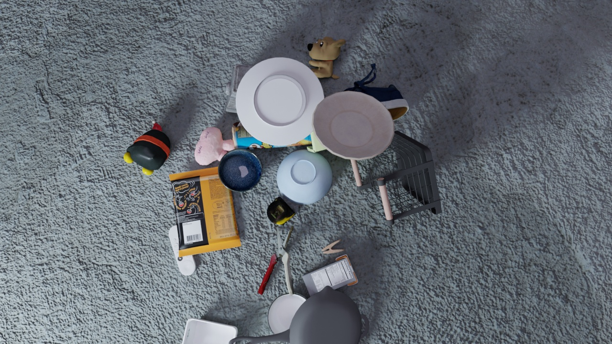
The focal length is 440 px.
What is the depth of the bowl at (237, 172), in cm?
115.5
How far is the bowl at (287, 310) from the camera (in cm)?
108.8
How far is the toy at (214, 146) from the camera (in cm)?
118.2
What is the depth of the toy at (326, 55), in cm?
119.0
